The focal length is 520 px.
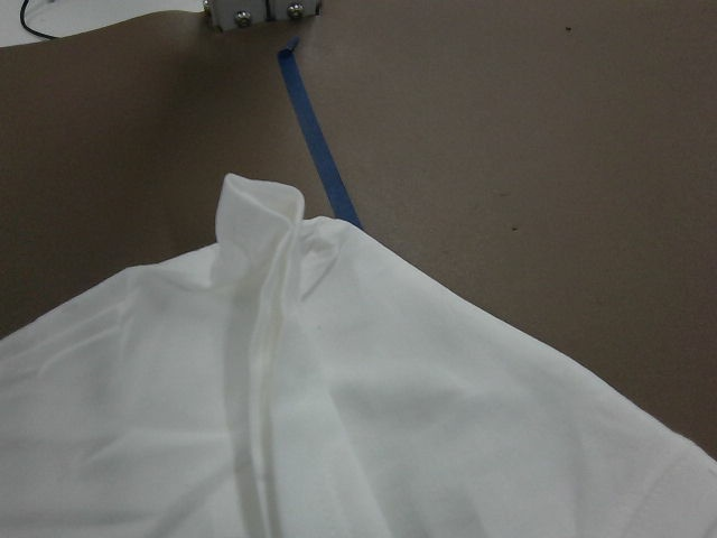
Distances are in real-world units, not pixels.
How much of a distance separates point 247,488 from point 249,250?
102 millimetres

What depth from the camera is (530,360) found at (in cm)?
20.9

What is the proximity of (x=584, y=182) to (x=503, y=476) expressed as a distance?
15.8cm

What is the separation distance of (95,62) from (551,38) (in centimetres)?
28.4

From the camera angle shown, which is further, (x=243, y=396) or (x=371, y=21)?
(x=371, y=21)

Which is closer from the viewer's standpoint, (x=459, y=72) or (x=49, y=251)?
(x=49, y=251)

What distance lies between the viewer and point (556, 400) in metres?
0.20

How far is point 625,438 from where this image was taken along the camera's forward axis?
192 millimetres

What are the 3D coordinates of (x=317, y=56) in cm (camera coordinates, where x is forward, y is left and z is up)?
(31.6, 2.6, 12.9)

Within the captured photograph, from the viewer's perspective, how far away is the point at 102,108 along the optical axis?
28.5 cm

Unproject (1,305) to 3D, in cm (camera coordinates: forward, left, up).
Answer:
(21.6, 15.0, -1.6)

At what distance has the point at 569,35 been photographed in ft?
1.11

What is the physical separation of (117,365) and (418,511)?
0.13 metres

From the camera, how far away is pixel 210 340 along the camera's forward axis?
210 millimetres

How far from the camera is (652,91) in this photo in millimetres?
309

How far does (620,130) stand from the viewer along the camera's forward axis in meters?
0.29

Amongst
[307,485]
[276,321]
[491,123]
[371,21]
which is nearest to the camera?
[307,485]

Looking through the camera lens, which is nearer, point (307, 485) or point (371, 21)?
point (307, 485)

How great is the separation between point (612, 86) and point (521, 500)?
24.9cm

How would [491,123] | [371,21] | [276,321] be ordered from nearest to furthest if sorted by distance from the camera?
[276,321] < [491,123] < [371,21]

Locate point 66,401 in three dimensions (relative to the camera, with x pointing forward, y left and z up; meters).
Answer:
(0.193, 0.110, -0.050)

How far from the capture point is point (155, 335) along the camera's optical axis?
21.0 cm

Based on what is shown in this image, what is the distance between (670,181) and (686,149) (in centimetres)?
2.9
